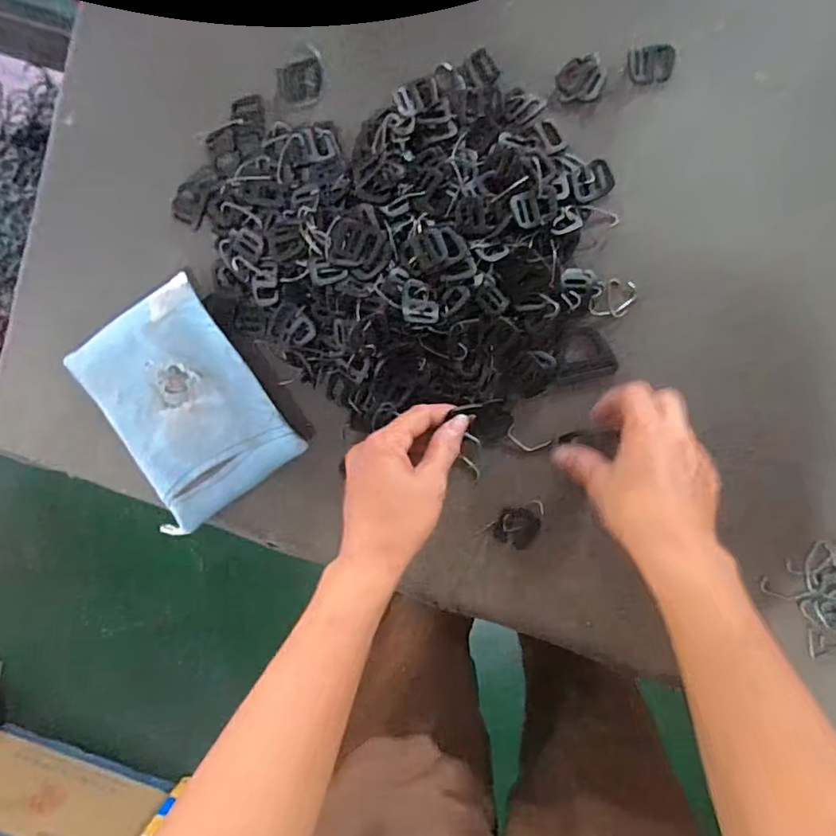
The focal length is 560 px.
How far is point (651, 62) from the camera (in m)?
0.392
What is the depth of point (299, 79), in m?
0.409
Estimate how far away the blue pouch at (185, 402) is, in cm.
43.2
